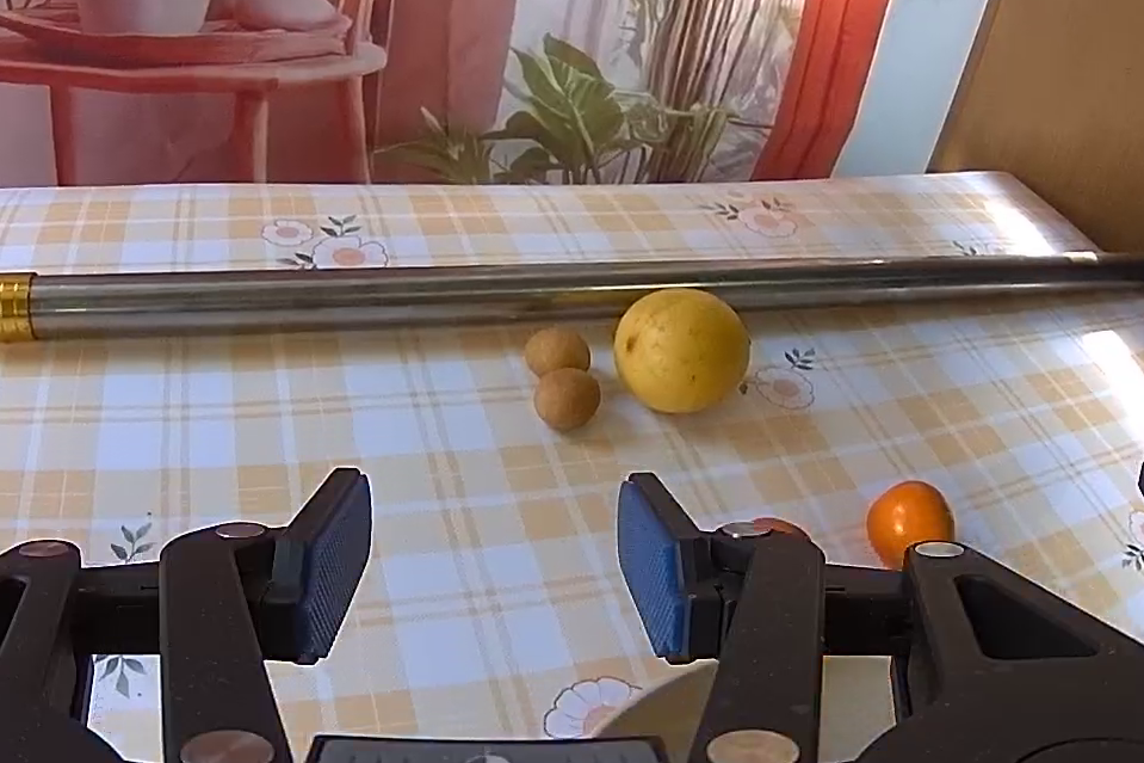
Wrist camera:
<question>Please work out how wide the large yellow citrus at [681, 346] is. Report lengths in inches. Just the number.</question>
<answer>2.3</answer>
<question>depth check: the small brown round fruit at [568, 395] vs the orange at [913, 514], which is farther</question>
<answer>small brown round fruit</answer>
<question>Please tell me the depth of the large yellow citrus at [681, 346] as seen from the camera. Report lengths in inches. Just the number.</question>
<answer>14.4</answer>
